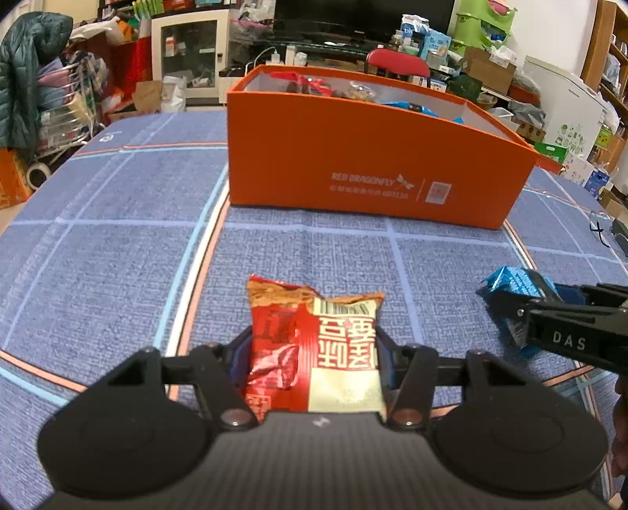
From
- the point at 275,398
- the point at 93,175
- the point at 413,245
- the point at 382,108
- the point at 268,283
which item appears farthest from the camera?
the point at 93,175

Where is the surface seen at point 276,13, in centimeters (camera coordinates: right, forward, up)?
(-27.4, 123.4, 144.1)

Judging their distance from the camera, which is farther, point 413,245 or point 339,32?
point 339,32

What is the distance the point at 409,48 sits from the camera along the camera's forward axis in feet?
3.976

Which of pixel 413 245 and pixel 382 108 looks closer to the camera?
pixel 382 108

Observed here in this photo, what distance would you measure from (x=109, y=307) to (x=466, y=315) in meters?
0.262

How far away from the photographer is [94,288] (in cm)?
17.1

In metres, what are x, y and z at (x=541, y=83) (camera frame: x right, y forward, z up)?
(1.467, 1.282, 1.199)

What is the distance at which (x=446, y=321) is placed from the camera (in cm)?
19.6

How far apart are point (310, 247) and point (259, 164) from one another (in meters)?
0.080

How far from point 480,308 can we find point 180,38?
190.0 cm

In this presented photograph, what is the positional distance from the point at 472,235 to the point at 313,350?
0.746 feet

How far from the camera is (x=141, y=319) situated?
16.4cm

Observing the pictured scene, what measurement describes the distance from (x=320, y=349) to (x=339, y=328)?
0.014 metres

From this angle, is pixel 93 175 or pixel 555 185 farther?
pixel 555 185

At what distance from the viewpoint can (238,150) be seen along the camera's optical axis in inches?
8.46

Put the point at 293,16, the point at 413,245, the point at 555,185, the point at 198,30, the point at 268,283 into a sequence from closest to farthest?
the point at 268,283 < the point at 413,245 < the point at 555,185 < the point at 198,30 < the point at 293,16

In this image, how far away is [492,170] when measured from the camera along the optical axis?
0.233 metres

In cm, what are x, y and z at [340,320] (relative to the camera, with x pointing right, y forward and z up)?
(0.8, 14.0, -2.9)

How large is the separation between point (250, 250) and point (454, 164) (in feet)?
0.616

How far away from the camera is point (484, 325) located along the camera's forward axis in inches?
7.77

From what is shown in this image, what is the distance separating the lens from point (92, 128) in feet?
2.993

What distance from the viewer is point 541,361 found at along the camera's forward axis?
6.92 inches
